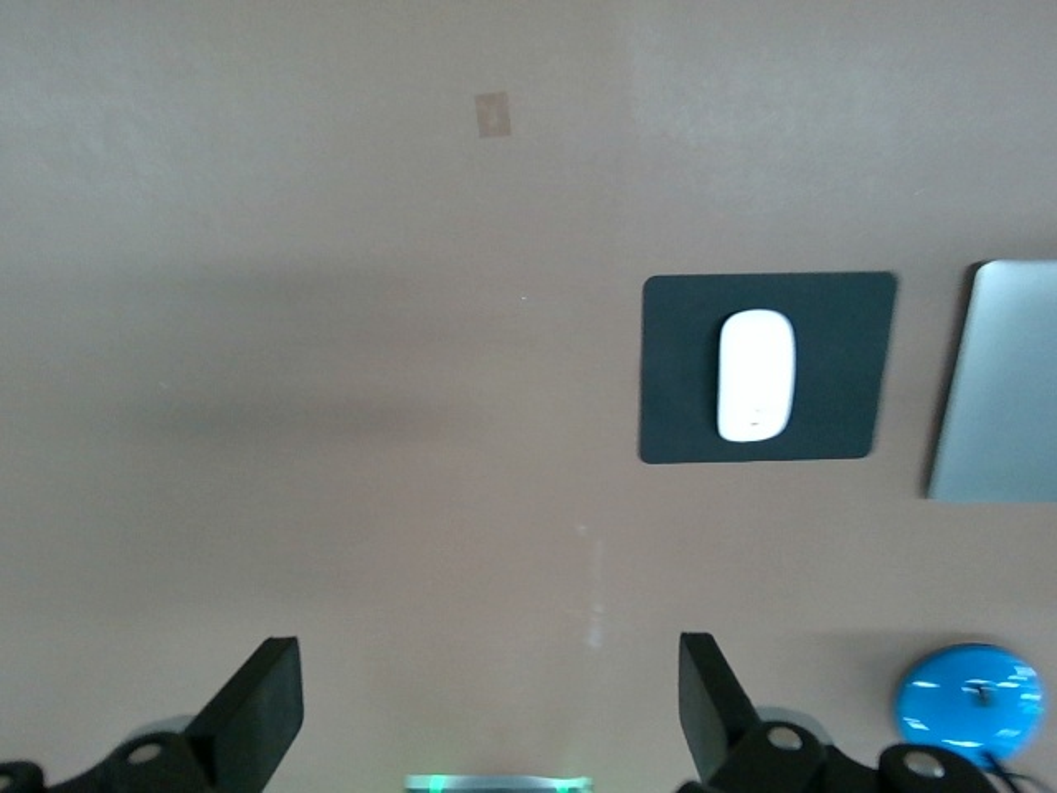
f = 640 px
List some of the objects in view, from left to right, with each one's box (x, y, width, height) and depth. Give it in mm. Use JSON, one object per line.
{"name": "black mouse pad", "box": [639, 271, 258, 193], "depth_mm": 519}
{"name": "white computer mouse", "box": [717, 309, 79, 134], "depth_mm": 514}
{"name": "blue round object", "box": [895, 644, 150, 121], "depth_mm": 617}

